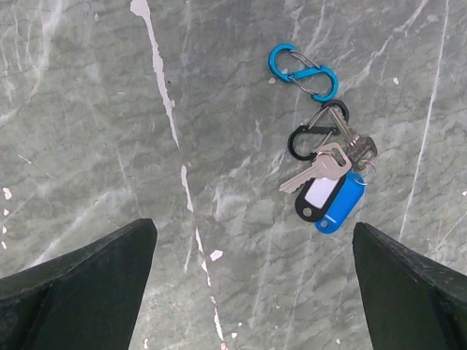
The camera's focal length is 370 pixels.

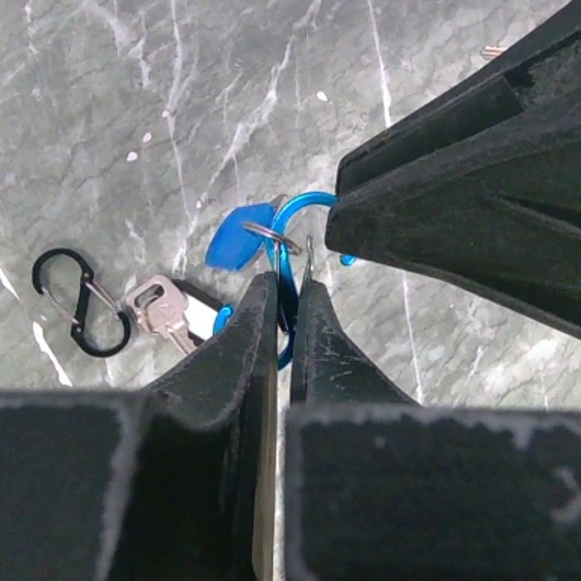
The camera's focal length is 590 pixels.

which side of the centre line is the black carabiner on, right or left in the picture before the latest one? Right.
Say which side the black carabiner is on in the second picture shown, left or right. Left.
